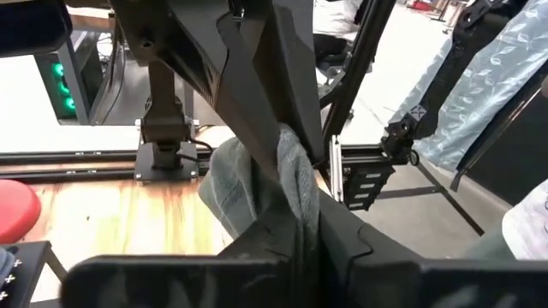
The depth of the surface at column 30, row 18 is 10.1 centimeters.
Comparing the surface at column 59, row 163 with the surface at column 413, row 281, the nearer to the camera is the surface at column 413, row 281.
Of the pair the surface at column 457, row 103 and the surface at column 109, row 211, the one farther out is the surface at column 457, row 103.
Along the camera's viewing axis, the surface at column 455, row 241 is 170.5 centimeters out.
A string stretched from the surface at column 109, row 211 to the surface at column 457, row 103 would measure 247.6 centimeters.
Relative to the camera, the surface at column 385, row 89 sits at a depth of 325.6 centimeters.
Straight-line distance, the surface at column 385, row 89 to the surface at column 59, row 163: 330.7 centimeters.
